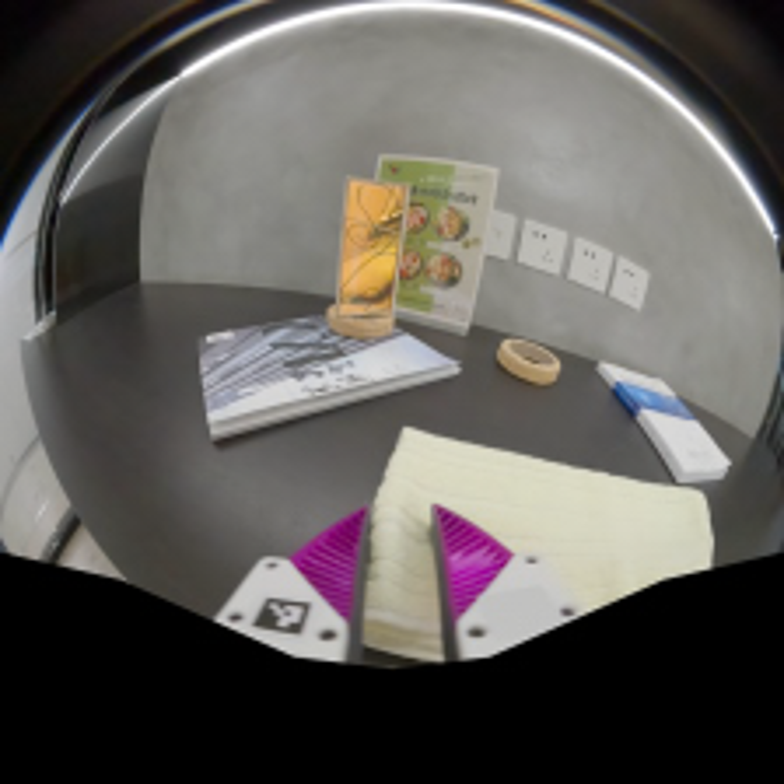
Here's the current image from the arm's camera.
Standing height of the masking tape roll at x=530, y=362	1.1 in
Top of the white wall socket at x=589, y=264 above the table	8.9 in
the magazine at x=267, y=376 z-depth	12.6 in
